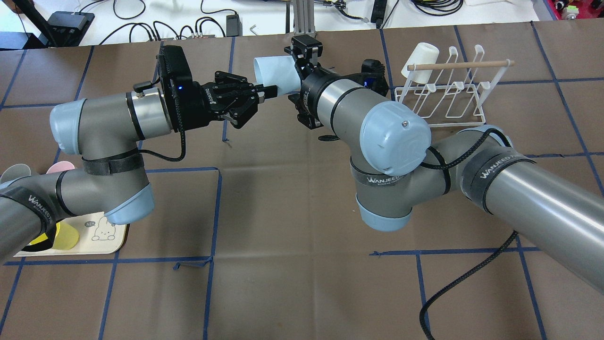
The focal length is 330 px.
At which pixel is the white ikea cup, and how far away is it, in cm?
(424, 53), 81.9 cm
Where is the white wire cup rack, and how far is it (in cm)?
(457, 94), 94.7 cm
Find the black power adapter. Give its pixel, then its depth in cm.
(233, 25), 120.7 cm
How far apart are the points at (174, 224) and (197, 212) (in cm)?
6.0
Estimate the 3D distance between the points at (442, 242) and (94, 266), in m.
0.841
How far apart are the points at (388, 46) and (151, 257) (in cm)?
90.7
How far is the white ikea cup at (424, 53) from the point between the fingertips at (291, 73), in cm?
39.9
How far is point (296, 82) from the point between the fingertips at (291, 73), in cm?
2.8
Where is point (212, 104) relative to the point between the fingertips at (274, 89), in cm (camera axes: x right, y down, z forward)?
-9.5, 3.7, -5.4
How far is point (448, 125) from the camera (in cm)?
90.4
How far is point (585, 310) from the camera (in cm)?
71.5
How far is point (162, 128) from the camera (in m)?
0.506
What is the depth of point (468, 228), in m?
0.796
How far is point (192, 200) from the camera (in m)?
0.865
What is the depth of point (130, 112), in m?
0.477
